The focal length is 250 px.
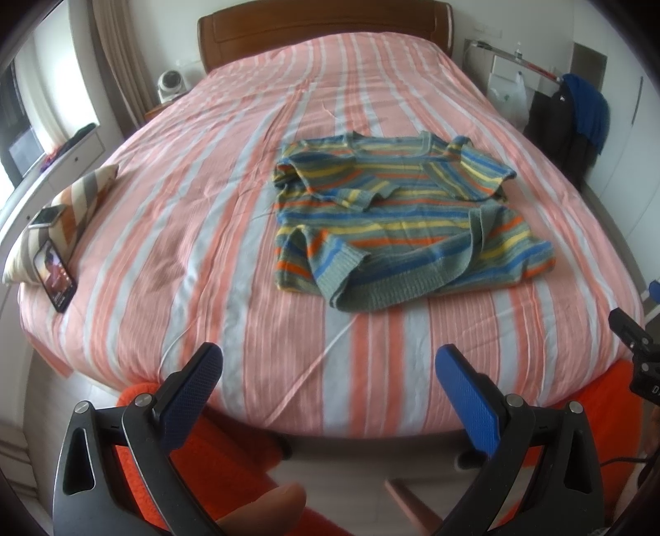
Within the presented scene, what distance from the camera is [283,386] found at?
23.4cm

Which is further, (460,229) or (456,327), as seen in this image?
(460,229)

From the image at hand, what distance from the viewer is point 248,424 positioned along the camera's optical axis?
0.800 ft

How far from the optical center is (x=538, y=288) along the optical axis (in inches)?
9.87

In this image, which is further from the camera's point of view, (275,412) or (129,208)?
(129,208)

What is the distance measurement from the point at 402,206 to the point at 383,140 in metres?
0.220

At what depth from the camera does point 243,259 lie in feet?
0.982

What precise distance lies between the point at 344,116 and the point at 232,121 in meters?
0.313

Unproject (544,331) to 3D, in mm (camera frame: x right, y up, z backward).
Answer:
(265, -71, -224)

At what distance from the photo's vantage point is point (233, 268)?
0.965 ft

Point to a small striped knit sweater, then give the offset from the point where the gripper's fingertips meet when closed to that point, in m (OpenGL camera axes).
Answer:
[408, 223], offset (0.102, 0.099, -0.179)

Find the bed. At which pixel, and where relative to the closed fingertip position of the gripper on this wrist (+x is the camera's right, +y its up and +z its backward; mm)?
(206, 231), offset (-173, 95, -203)

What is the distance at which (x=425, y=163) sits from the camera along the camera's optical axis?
0.402 meters

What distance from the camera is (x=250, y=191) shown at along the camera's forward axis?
377mm

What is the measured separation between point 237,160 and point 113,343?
0.388 m

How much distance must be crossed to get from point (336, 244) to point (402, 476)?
2.313 ft

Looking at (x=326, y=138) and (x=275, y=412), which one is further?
(x=326, y=138)

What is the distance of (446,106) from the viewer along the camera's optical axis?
0.608m

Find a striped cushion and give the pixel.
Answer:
(66, 216)

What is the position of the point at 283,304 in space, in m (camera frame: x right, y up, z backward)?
(-0.047, -0.032, -0.266)

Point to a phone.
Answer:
[56, 276]
